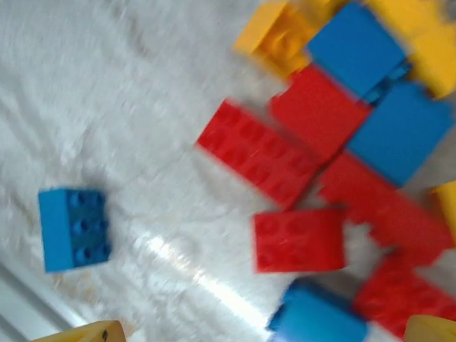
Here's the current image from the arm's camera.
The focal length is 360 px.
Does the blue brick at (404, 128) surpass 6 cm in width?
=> No
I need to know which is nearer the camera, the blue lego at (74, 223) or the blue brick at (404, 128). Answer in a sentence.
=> Weighing the blue lego at (74, 223) against the blue brick at (404, 128) for camera distance, the nearer is the blue brick.
